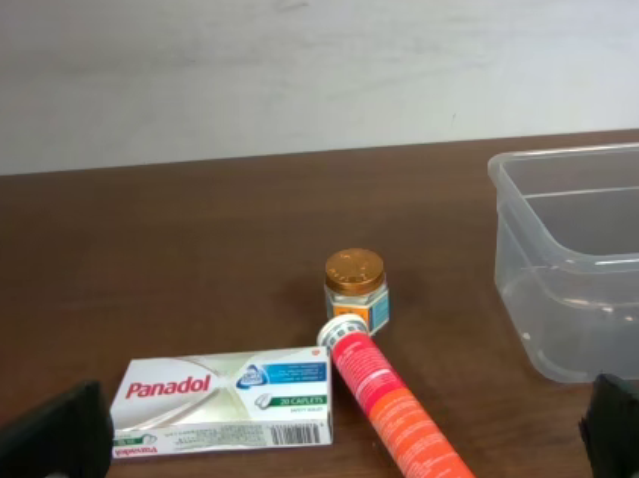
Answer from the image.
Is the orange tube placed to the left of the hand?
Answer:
No.
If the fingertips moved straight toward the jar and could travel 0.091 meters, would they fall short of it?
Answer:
Yes.
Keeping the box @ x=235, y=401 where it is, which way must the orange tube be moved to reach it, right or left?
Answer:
Left.
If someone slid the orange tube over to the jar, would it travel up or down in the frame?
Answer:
Up.
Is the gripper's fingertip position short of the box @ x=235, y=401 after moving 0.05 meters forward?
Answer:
Yes.
